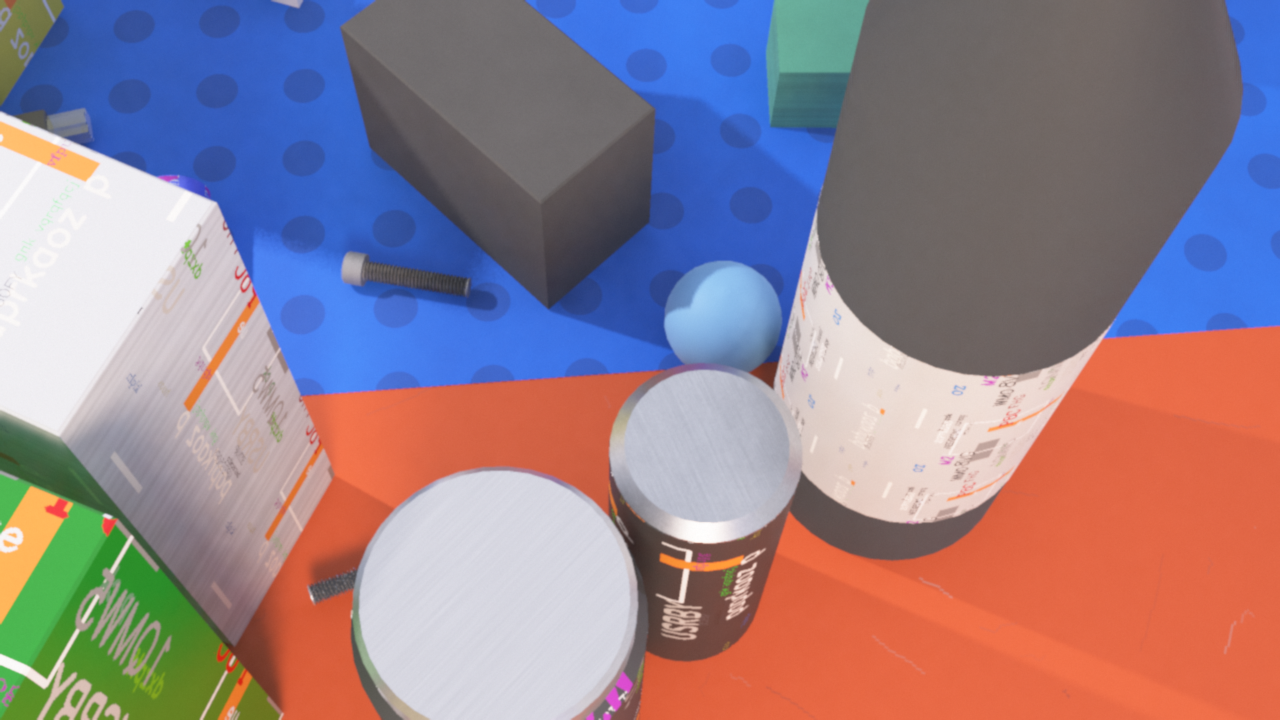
### For this image, is the block located at (811, 60) less than 100 cm away from the camera? Reply YES or NO.
YES.

### For this image, is the surface at (759, 203) less than 50 cm away from the camera? Reply YES or NO.
NO.

### For this image, is the surface at (681, 159) less than 200 cm away from the camera? Reply YES or NO.
YES.

### For this image, is the box located at (506, 132) less than 30 cm away from the camera? Reply YES or NO.
NO.

### For this image, is the surface at (5, 87) less than 31 cm away from the camera? Reply YES or NO.
NO.

